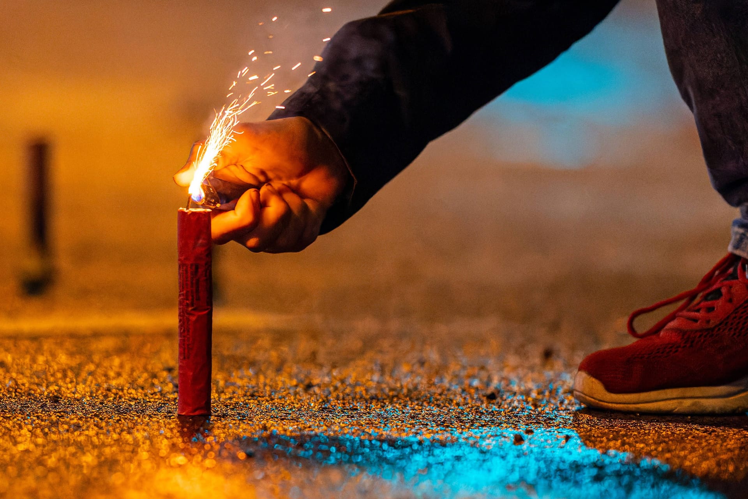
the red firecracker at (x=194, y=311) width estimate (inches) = 1.0
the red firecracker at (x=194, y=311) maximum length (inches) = 6.1
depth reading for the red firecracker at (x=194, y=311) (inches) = 34.0
